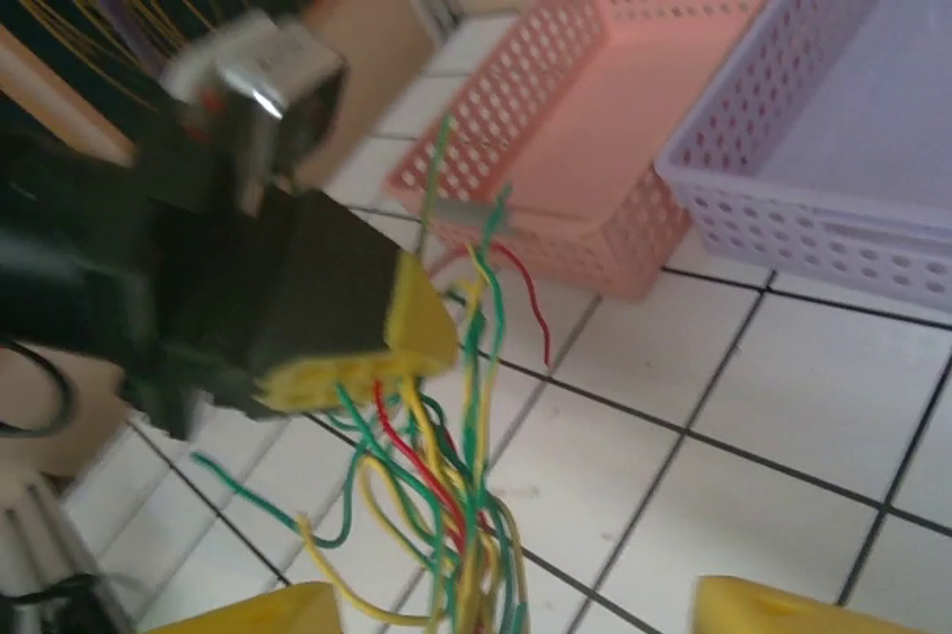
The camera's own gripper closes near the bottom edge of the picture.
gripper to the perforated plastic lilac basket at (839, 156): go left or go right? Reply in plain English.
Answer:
From the hand's current position, the perforated plastic lilac basket at (839, 156) is to the right.
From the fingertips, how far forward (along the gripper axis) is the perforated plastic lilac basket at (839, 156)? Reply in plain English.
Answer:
The along-axis distance from the fingertips to the perforated plastic lilac basket at (839, 156) works out to 34.0 cm.
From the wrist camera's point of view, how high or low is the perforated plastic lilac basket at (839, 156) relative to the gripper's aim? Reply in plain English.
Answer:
To line the gripper up with the perforated plastic lilac basket at (839, 156) in its own frame, it must move 2.8 cm up.
